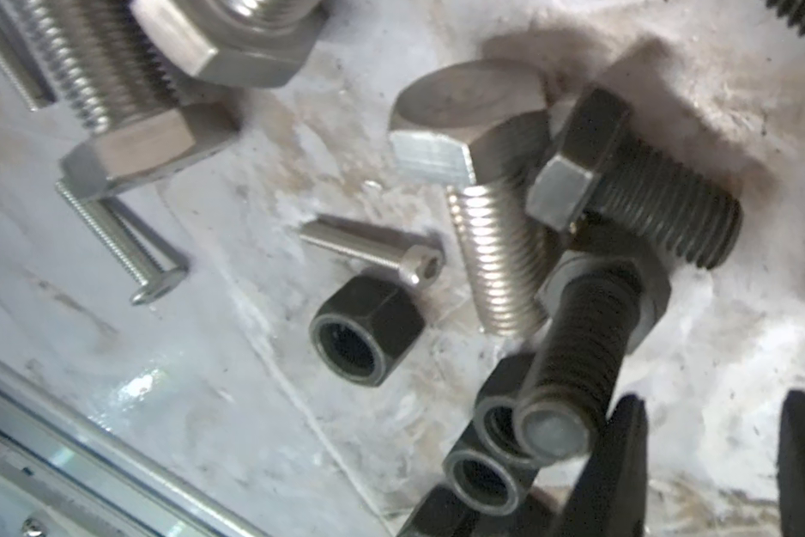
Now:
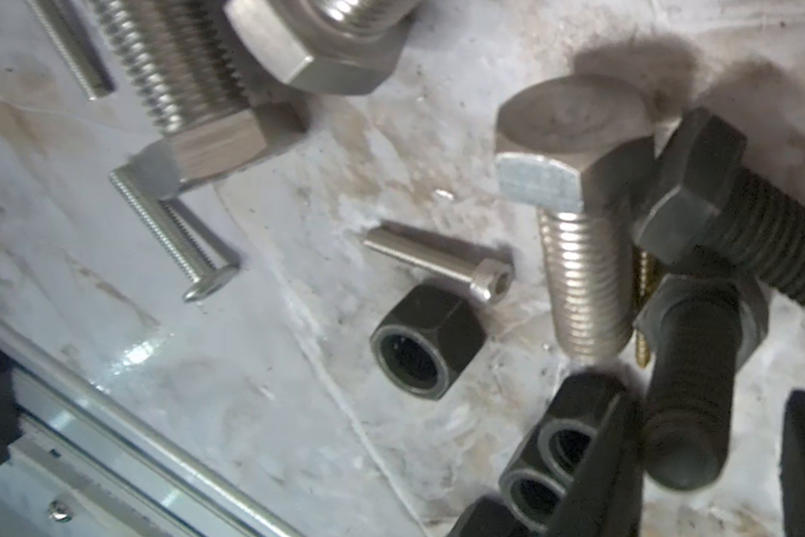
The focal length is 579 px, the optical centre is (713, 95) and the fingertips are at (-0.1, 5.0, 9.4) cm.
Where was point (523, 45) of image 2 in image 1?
[433, 34]
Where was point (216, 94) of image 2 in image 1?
[144, 96]
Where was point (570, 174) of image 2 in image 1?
[458, 148]
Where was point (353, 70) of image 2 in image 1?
[263, 62]
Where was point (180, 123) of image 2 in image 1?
[108, 124]
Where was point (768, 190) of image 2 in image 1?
[660, 158]
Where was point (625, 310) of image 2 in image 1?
[540, 284]
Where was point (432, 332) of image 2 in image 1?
[366, 319]
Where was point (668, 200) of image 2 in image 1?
[550, 168]
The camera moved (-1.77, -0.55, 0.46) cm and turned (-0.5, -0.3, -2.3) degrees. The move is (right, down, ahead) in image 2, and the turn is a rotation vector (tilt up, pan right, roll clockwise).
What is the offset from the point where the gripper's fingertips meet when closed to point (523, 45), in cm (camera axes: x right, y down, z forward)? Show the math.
Same point in image 1: (433, 34)
Lens distortion: small
Corrected for the turn = (433, 34) rotated by (0.5, 0.3, 2.3) degrees = (439, 18)
Parallax in x = 439 - 523 = -84 px
Pixels from centre = 439 - 713 = -274 px
Depth = (focal length × move right - pixels from centre × move ahead) / parallax = (579 × (-1.77) - (-274) × 0.46) / (-84) = (-1024.83 - (-126.04)) / (-84) = -898.79 / (-84) = 10.7 cm
Right of the camera = (x - centre x) × depth / focal length = (523 - 713) × 10.7 / 579 = -3.5 cm
Down from the camera = (y - centre y) × depth / focal length = (45 - 95) × 10.7 / 579 = -0.9 cm
From the fingertips = (right, down, depth) - fingertips = (-3.5, -0.9, 10.7) - (-0.1, 5.0, 9.4) = (-3.4, -5.9, 1.3) cm
If I closed now, would that point be between the fingertips? no
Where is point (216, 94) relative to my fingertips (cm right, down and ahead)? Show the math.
Same point in image 1: (144, 96)
Lens distortion: small
Corrected for the turn = (144, 96) rotated by (0.5, 0.3, 2.3) degrees = (150, 68)
Parallax in x = 150 - 216 = -66 px
Pixels from centre = 150 - 713 = -563 px
Depth = (focal length × move right - pixels from centre × move ahead) / parallax = (579 × (-1.77) - (-563) × 0.46) / (-66) = (-1024.83 - (-258.98)) / (-66) = -765.85 / (-66) = 11.6 cm
Right of the camera = (x - centre x) × depth / focal length = (216 - 713) × 11.6 / 579 = -10.0 cm
Down from the camera = (y - centre y) × depth / focal length = (94 - 95) × 11.6 / 579 = 0.0 cm
From the fingertips = (right, down, depth) - fingertips = (-10.0, 0.0, 11.6) - (-0.1, 5.0, 9.4) = (-9.9, -5.0, 2.2) cm
If I closed now, would that point be between the fingertips? no
